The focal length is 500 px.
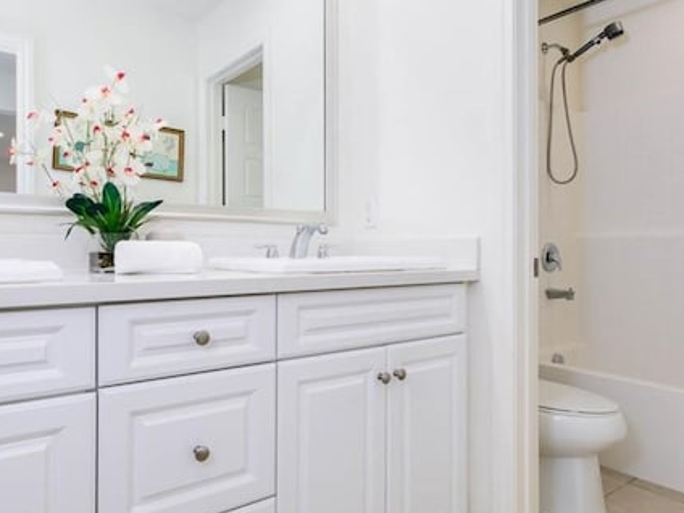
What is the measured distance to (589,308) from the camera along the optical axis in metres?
2.69

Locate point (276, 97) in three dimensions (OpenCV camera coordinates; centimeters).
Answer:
(-24, -58, 178)

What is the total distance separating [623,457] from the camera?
2197 mm

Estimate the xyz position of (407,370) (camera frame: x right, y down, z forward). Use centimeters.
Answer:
(17, 29, 134)

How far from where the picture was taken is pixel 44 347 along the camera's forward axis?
81 centimetres

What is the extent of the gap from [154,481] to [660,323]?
94.0 inches

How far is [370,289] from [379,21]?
3.59ft

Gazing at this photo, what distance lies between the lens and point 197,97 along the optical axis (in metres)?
1.58

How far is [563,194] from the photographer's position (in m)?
2.66

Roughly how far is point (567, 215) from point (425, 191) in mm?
1353

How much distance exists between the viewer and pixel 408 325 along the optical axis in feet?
4.45

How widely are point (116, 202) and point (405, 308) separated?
0.81 meters

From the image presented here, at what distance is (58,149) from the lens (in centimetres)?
131

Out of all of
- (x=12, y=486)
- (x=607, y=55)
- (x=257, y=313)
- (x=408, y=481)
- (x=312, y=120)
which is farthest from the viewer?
(x=607, y=55)

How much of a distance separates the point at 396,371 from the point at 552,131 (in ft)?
5.98

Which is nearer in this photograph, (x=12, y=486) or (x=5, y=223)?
(x=12, y=486)

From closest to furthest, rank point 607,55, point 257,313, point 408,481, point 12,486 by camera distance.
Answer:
1. point 12,486
2. point 257,313
3. point 408,481
4. point 607,55

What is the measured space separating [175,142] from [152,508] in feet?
3.41

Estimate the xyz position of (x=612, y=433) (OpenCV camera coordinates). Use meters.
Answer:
(0.90, 0.58, 1.76)

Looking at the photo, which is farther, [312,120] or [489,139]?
[312,120]

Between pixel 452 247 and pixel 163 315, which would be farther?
pixel 452 247

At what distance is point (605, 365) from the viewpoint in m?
2.62

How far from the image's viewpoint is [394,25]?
1.75 meters
